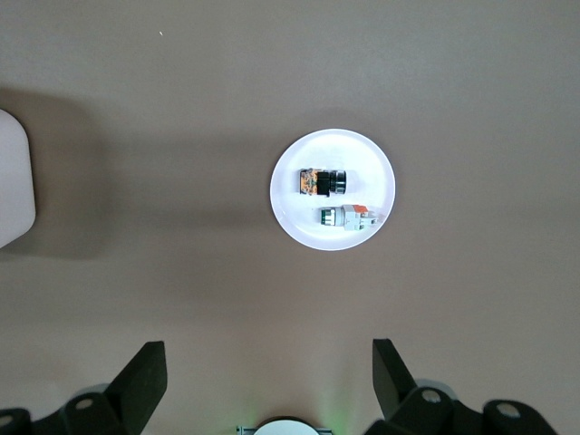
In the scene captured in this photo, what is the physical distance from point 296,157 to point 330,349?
13.71 inches

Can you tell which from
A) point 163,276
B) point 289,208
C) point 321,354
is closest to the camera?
point 289,208

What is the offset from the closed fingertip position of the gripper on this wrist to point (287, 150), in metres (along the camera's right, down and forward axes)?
(0.005, -0.156, 0.336)

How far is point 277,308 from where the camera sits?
1.971 ft

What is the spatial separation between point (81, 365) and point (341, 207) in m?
0.561

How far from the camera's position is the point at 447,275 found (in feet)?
1.888

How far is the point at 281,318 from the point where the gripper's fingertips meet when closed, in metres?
0.457

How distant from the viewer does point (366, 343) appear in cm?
62.2

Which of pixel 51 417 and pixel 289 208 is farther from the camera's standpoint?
pixel 289 208

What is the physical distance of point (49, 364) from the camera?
64.6 cm

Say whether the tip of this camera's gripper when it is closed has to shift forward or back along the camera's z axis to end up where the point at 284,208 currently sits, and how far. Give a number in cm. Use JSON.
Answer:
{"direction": "forward", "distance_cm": 37.1}

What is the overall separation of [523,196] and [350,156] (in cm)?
27.6

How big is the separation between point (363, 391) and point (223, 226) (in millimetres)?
409

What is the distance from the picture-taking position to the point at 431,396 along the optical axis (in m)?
0.103

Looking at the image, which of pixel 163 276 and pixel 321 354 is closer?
pixel 163 276

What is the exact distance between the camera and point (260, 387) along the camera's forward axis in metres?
0.655

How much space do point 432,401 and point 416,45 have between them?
48.3 cm

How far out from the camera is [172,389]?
66.1cm

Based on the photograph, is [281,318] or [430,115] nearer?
[430,115]

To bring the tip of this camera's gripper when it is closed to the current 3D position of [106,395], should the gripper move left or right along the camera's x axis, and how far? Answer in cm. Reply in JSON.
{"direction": "left", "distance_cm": 5.0}

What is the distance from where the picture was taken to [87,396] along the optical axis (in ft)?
0.345

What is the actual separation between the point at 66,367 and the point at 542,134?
35.07 inches

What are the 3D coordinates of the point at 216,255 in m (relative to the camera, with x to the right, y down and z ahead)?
(-0.123, 0.059, 0.571)

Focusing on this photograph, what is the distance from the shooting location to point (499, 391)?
651 millimetres

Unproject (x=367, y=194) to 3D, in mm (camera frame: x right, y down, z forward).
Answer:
(114, -37, 530)

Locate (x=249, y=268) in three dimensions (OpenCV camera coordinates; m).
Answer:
(-0.070, 0.082, 0.578)

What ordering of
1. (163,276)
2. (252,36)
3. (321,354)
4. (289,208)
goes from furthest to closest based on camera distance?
(321,354), (163,276), (289,208), (252,36)
